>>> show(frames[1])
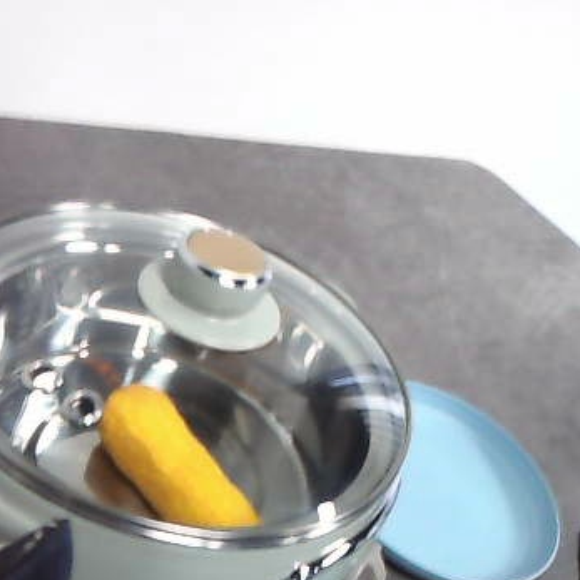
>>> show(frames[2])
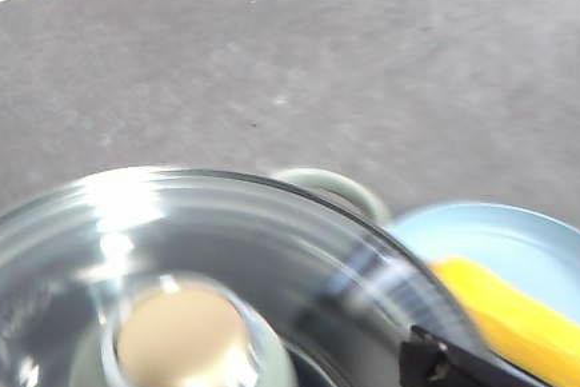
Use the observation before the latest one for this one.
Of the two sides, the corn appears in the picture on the left.
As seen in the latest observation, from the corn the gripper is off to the left.
